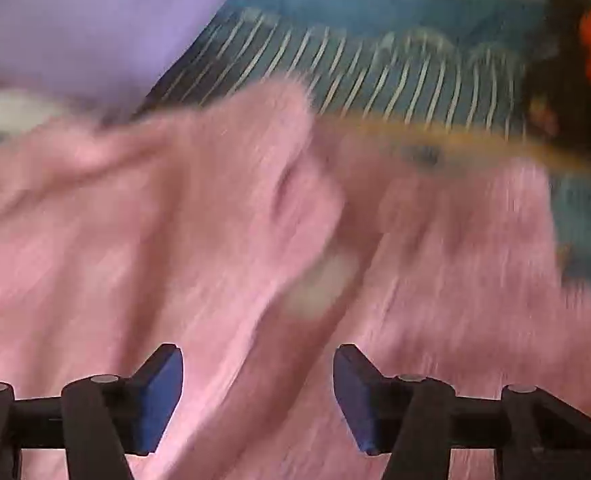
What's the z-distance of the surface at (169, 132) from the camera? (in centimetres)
About 23 centimetres from the camera.
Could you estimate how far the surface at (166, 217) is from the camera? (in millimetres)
That's 210 millimetres.
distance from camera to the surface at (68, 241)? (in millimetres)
Around 203 millimetres.
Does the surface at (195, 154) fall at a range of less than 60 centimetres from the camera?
Yes.
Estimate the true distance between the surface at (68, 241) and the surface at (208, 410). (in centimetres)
~10 centimetres
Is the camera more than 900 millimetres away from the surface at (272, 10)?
No.
